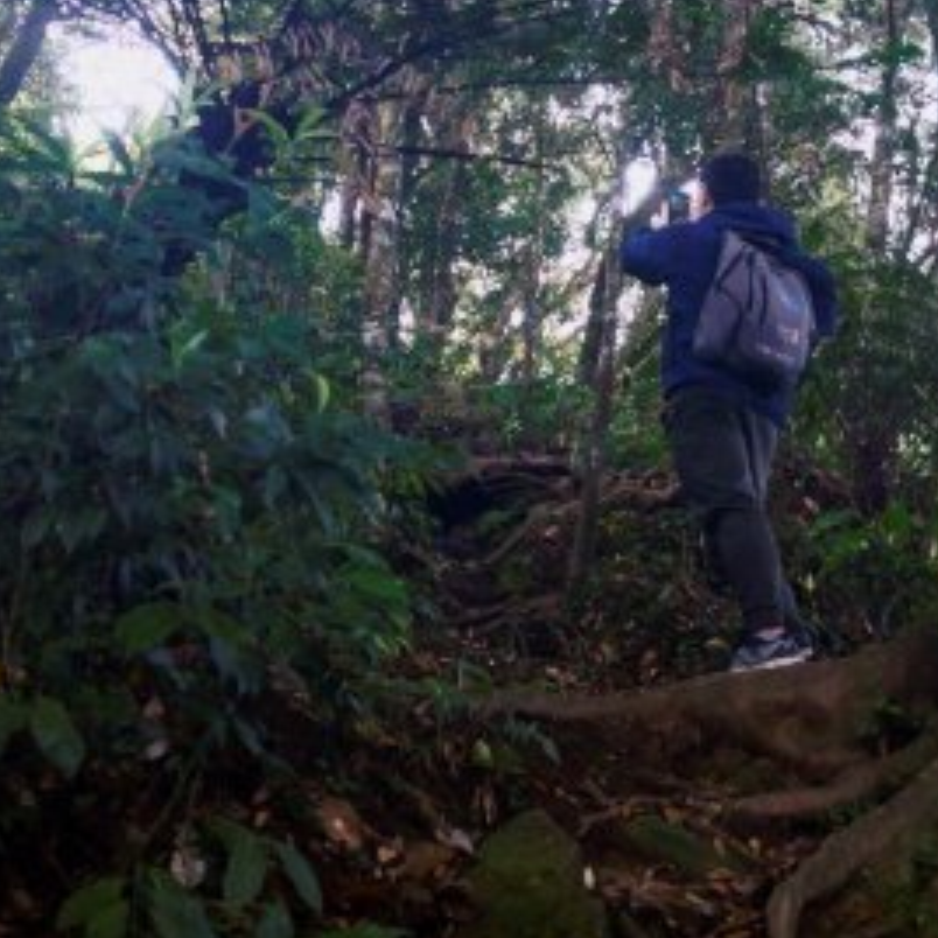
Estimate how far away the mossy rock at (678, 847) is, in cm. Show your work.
Endpoints: (625, 830), (719, 865)
Actual span ~ 33.2 cm
Apparent span = sqrt((719 - 625)**2 + (865 - 830)**2) = 100 px
Focal length ~ 1330 px
Depth = focal length * actual span / apparent span = 1330 * 33.2 / 100 = 441.6 cm
